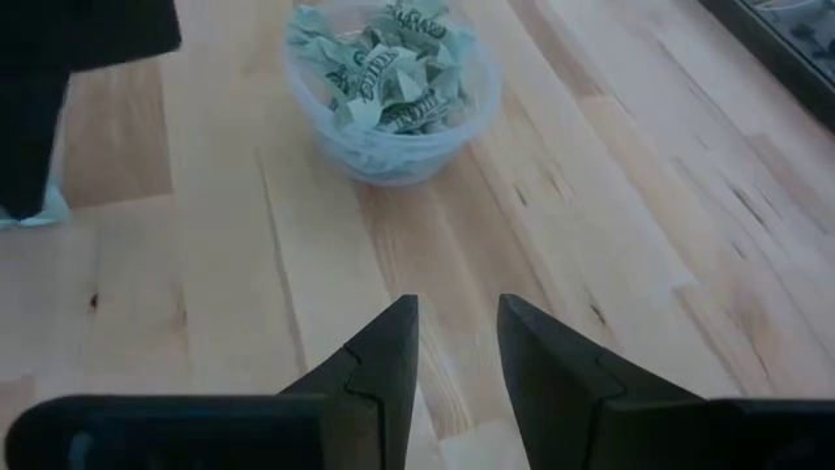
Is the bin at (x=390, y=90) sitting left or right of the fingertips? left
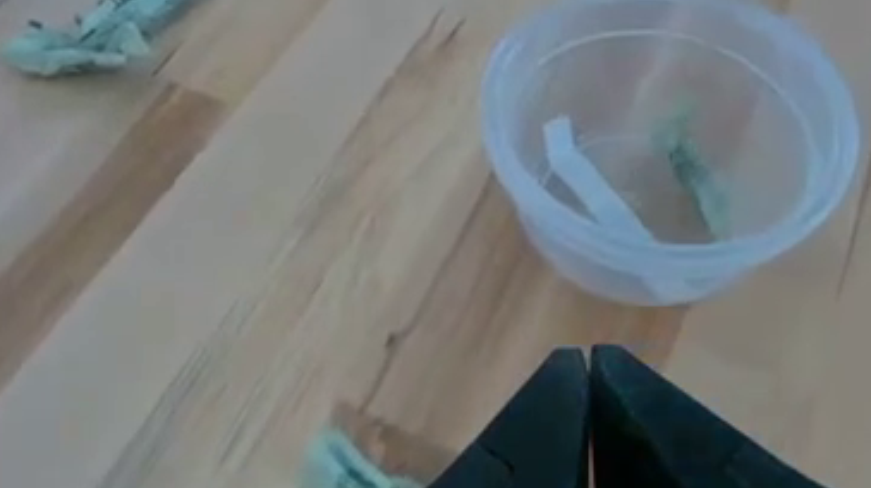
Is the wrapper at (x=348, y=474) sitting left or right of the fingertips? left
